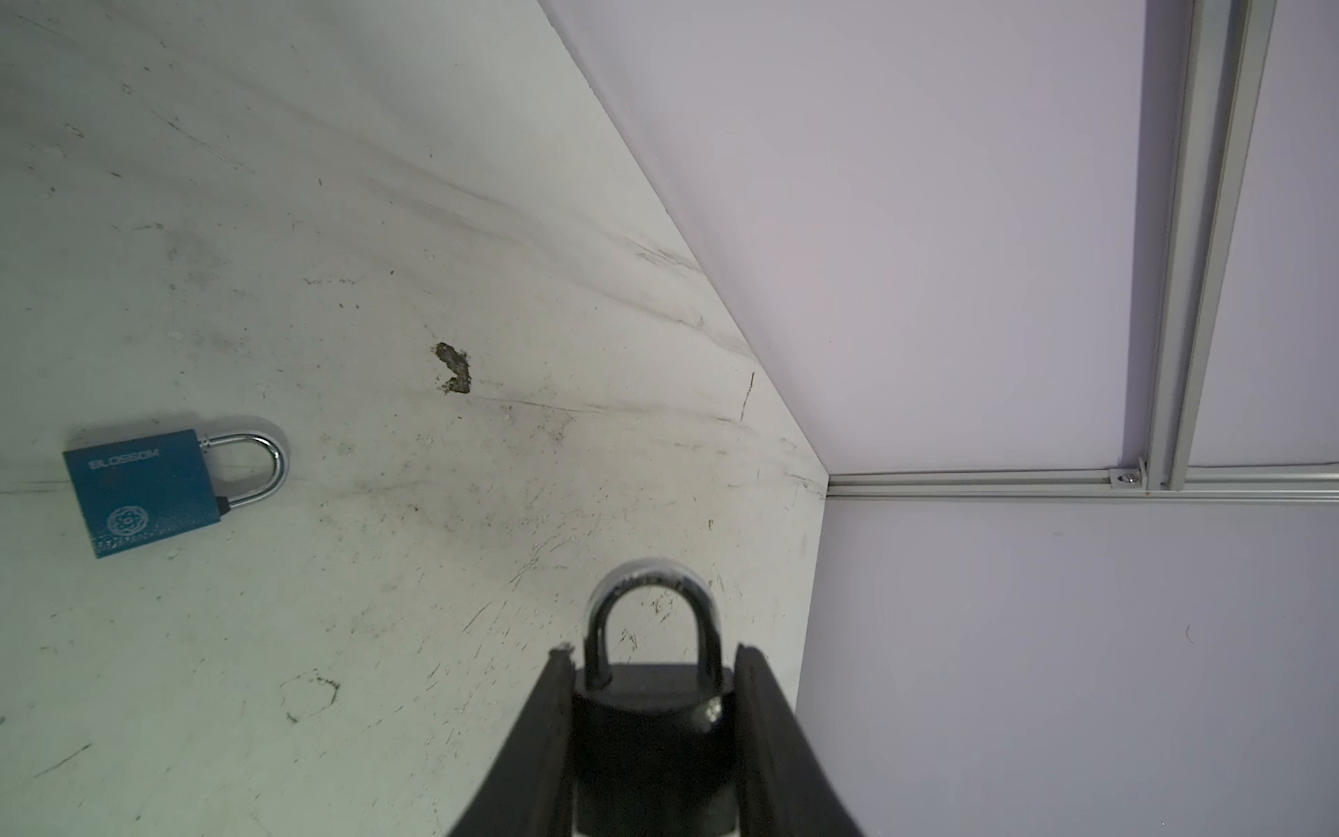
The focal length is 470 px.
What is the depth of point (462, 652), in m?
0.278
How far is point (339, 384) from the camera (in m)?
0.242
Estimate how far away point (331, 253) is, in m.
0.245
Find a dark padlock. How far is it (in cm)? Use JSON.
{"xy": [653, 713], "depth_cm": 7.8}
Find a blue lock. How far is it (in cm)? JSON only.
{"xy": [141, 480], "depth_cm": 17.7}
